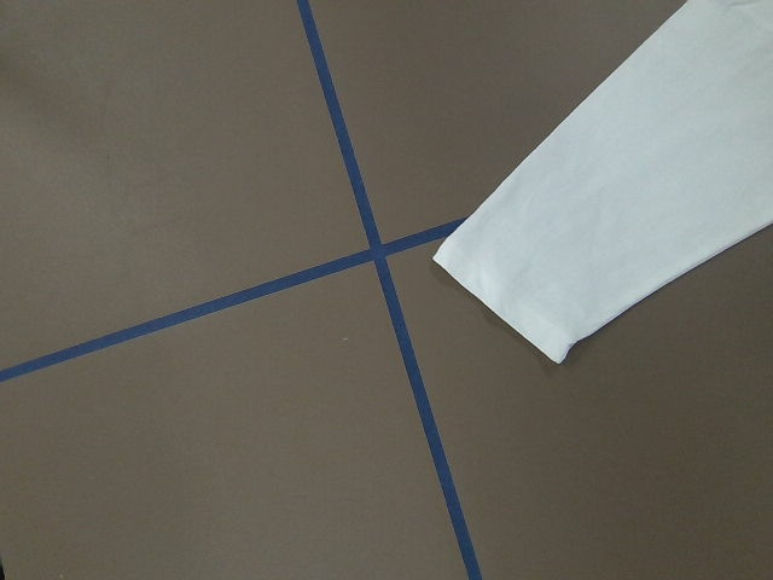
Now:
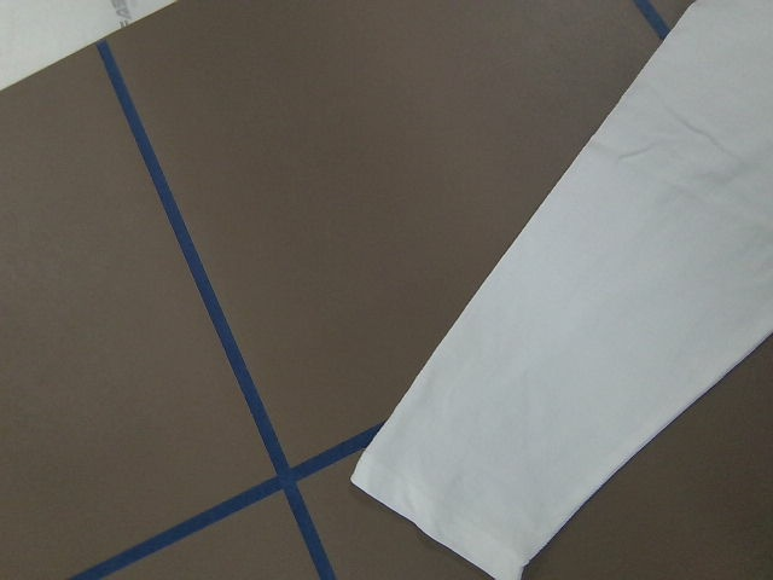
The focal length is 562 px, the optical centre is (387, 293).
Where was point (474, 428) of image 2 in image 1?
[546, 231]
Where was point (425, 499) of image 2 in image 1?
[494, 283]
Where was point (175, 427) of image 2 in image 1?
[290, 198]
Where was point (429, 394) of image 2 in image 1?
[511, 198]
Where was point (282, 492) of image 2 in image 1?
[372, 262]
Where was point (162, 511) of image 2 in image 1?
[272, 264]
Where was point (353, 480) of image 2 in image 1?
[435, 259]
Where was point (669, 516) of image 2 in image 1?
[707, 326]
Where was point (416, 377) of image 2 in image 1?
[502, 182]
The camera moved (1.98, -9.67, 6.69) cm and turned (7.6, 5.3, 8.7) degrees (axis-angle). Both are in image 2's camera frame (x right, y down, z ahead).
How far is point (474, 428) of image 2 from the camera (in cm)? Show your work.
Match in image 1: (546, 231)
Lens distortion: small
With the camera's turn undone = (546, 231) rotated by (-7.6, -5.3, -8.7) degrees = (485, 287)
Parallax in y = 287 - 428 = -141 px
Pixels from centre = 287 - 293 = -6 px
Depth = (focal length * move down - pixels from centre * move ahead) / parallax = (562 * (-9.67) - (-6) * 6.69) / (-141) = (-5434.54 - (-40.14)) / (-141) = -5394.4 / (-141) = 38.3 cm
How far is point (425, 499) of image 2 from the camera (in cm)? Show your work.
Match in image 1: (494, 283)
Lens distortion: small
With the camera's turn undone = (494, 283) rotated by (-7.6, -5.3, -8.7) degrees = (444, 345)
Parallax in y = 345 - 499 = -154 px
Pixels from centre = 345 - 293 = 52 px
Depth = (focal length * move down - pixels from centre * move ahead) / parallax = (562 * (-9.67) - 52 * 6.69) / (-154) = (-5434.54 - 347.88) / (-154) = -5782.42 / (-154) = 37.5 cm
